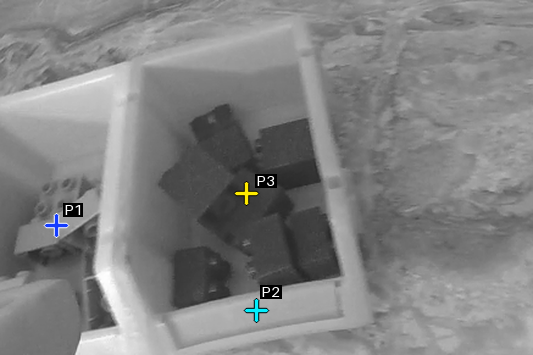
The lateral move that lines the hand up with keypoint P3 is 4 cm to the left.
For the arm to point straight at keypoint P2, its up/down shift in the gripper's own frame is 12 cm down.
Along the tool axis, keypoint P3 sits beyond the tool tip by 16 cm.
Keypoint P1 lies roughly 28 cm from the fingertips.
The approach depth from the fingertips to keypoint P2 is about 11 cm.
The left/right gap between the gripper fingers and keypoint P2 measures 3 cm to the left.
